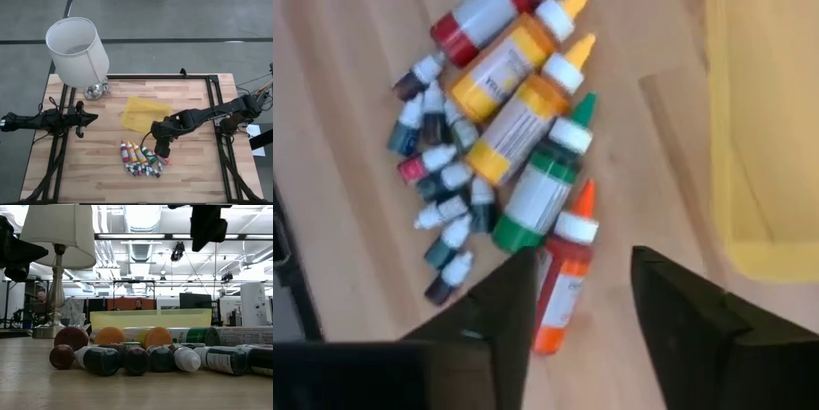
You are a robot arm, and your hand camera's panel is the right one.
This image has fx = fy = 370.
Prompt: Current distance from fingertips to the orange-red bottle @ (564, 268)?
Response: 13.5 cm

